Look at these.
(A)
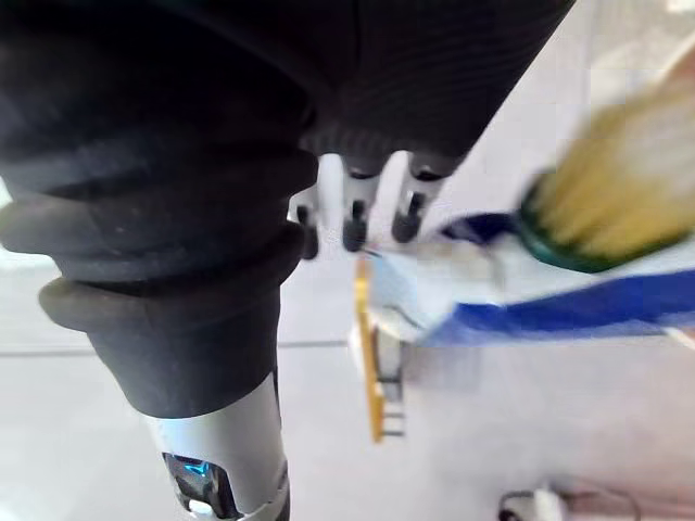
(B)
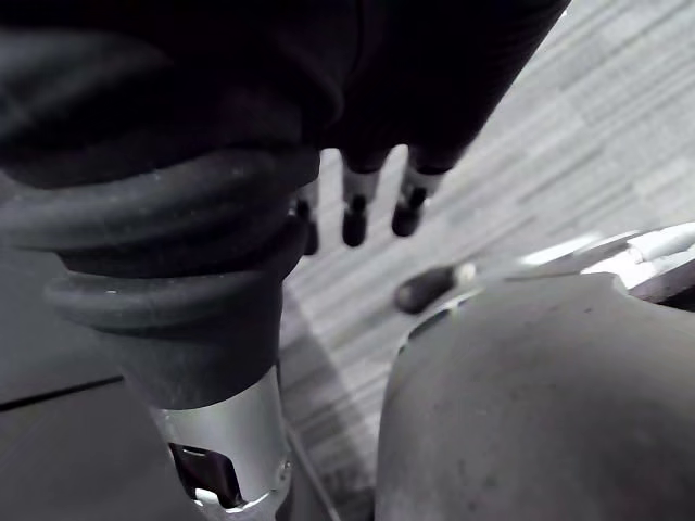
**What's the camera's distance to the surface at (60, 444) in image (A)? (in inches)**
~28.8 in

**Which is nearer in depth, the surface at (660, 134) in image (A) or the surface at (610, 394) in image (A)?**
the surface at (660, 134) in image (A)

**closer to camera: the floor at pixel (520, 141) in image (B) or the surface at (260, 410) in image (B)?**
the surface at (260, 410) in image (B)

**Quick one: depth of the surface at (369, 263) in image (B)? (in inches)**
~23.4 in

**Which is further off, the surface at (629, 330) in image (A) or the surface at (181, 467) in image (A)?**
the surface at (629, 330) in image (A)

